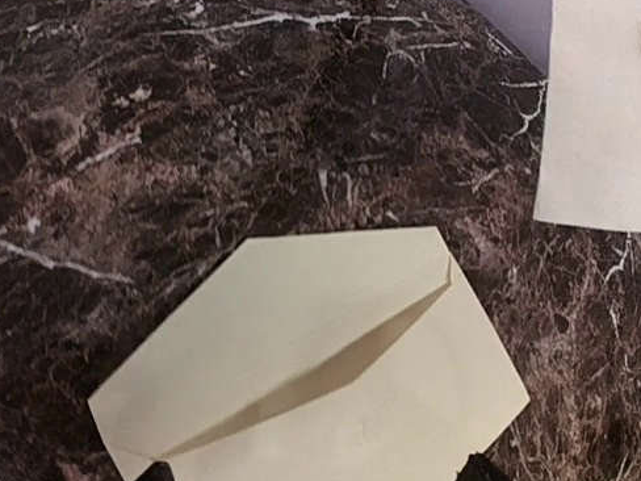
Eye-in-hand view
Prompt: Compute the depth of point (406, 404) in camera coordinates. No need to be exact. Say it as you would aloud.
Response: Twenty-two centimetres

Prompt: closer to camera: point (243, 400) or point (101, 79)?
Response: Point (243, 400)

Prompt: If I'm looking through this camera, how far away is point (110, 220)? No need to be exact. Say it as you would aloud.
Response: Twenty-two centimetres

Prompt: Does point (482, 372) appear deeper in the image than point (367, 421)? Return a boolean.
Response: True

